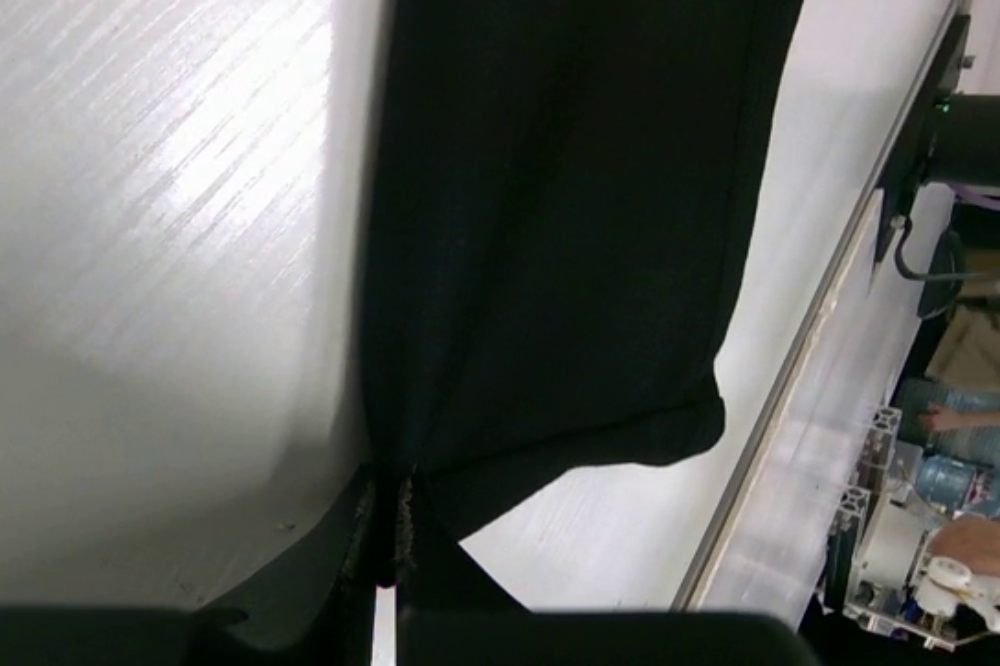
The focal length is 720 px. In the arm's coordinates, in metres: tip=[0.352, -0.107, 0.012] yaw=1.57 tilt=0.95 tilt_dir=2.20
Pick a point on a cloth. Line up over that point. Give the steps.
Cloth: at (567, 224)
Where the gripper would land: (376, 470)
Error right in the image ≈ 0.068 m
Error up in the image ≈ 0.044 m
Image right, in the arm's axes = (cos(yaw), sin(yaw)) = (cos(1.57), sin(1.57)) = (0.001, 1.000)
Image up, in the arm's axes = (-sin(yaw), cos(yaw)) = (-1.000, 0.001)
Move = error right * image right + error up * image up = 0.068 * (0.001, 1.000) + 0.044 * (-1.000, 0.001) = (-0.044, 0.068) m
Target = tip + move = (0.352, -0.107) + (-0.044, 0.068) = (0.308, -0.039) m
Length of the move = sqrt((-0.044)^2 + 0.068^2) = 0.081 m
Lined up before moving (within 0.02 m)? 0.081 >= 0.02, so no
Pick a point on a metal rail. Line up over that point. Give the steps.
Metal rail: at (788, 369)
Where the gripper would land: (376, 470)
Error right in the image ≈ 0.354 m
Error up in the image ≈ -0.072 m, ignoring height (the point only appears above the landing spot because of the viewpoint)
Image right, in the arm's axes = (cos(yaw), sin(yaw)) = (cos(1.57), sin(1.57)) = (0.001, 1.000)
Image up, in the arm's axes = (-sin(yaw), cos(yaw)) = (-1.000, 0.001)
Move = error right * image right + error up * image up = 0.354 * (0.001, 1.000) + (-0.072) * (-1.000, 0.001) = (0.072, 0.354) m
Target = tip + move = (0.352, -0.107) + (0.072, 0.354) = (0.424, 0.247) m
Length of the move = sqrt(0.072^2 + 0.354^2) = 0.361 m
Lined up before moving (within 0.02 m)? 0.361 >= 0.02, so no
